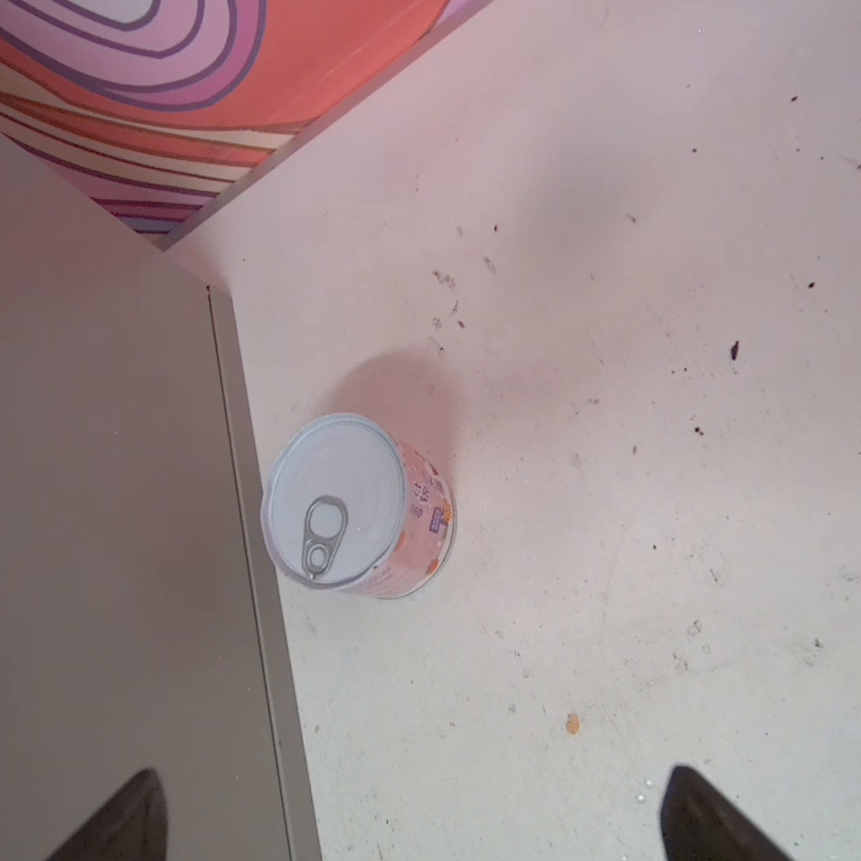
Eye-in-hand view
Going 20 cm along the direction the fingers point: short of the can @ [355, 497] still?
No.
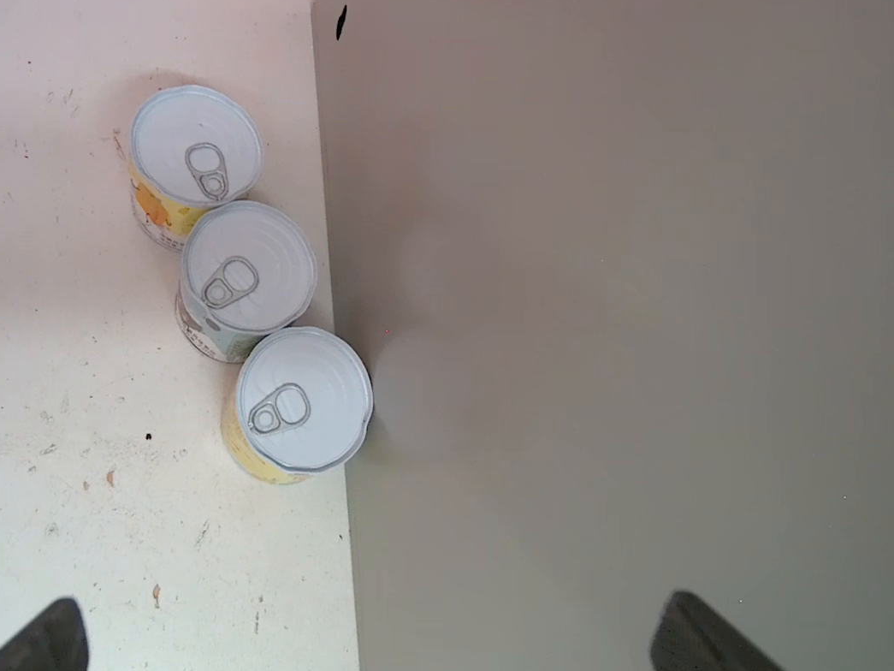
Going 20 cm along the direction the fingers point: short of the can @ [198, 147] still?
Yes.
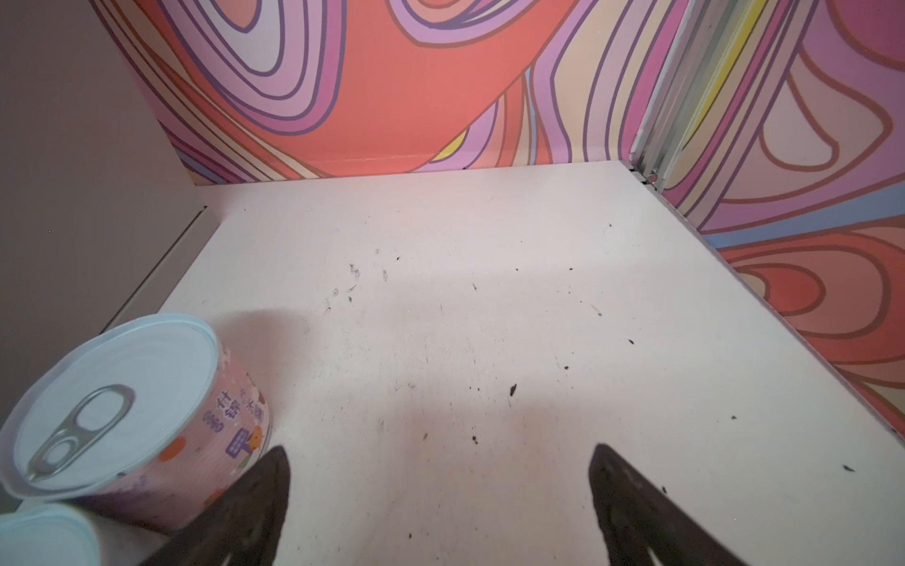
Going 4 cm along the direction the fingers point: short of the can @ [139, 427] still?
No.
